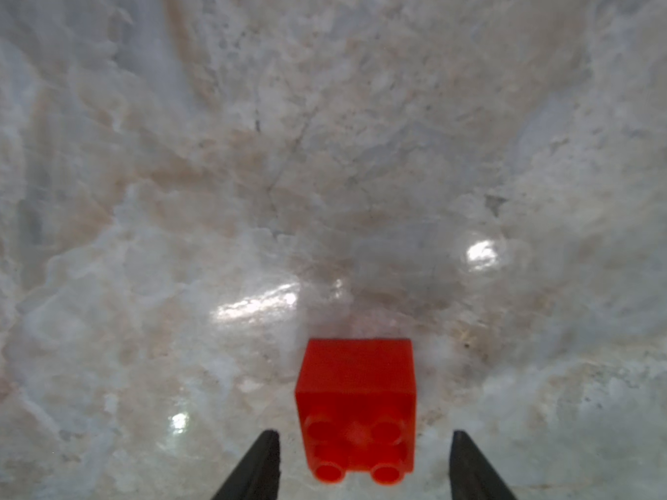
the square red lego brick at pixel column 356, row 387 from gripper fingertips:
2 centimetres
